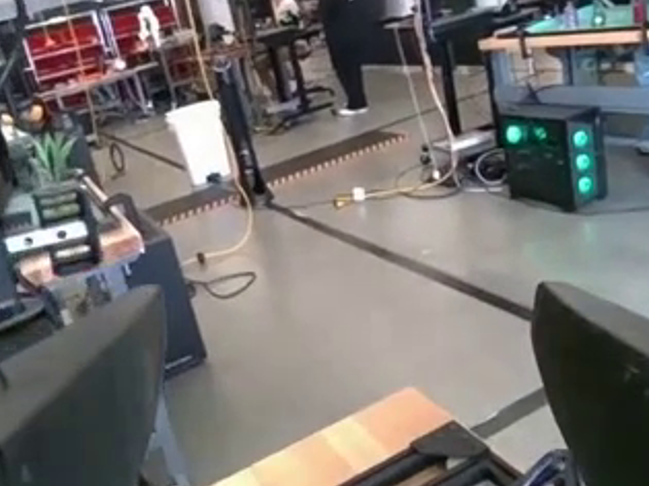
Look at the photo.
Query: Of the surface at (518, 394) and the surface at (110, 410), is the latter farther from the camera? (yes/no)
Result: No.
Query: camera distance: the surface at (431, 268) less than the surface at (645, 163)? (yes/no)
Result: Yes.
Query: Depth to the surface at (588, 147), please.
Result: 347 centimetres.
Query: distance camera the surface at (528, 254)
Result: 319 centimetres.
